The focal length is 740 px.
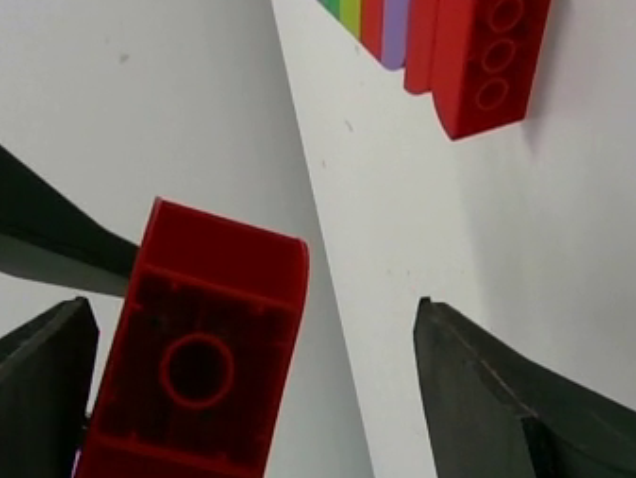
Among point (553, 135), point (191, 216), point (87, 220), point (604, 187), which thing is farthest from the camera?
point (553, 135)

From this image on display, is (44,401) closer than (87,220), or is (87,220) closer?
(44,401)

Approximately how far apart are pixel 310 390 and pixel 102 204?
0.267m

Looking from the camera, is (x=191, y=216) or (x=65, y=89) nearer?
(x=191, y=216)

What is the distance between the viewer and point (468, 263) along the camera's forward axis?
1.205ft

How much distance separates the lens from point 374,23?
304 millimetres

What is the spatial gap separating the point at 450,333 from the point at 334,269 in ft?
1.738

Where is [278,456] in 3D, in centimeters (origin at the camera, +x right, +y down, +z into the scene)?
(-4.0, 21.2, 72.8)

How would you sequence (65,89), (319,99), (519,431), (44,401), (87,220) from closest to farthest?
(519,431)
(44,401)
(87,220)
(319,99)
(65,89)

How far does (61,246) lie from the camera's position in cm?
17.0

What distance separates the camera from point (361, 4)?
0.308 meters

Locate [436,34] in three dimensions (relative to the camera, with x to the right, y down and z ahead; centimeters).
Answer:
(4.2, -7.2, 26.1)

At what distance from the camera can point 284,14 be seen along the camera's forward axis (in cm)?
61.3

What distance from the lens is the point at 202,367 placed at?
0.137m

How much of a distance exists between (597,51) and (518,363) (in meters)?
0.155

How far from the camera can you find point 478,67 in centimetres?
25.4

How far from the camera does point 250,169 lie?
699 millimetres

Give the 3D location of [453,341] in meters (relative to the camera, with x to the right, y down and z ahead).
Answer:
(0.021, 0.016, 0.118)

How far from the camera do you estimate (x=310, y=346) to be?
2.381 ft

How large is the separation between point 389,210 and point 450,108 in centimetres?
20.3

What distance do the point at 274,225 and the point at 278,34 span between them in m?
0.181

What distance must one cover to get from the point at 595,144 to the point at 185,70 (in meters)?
0.502

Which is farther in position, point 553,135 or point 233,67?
point 233,67
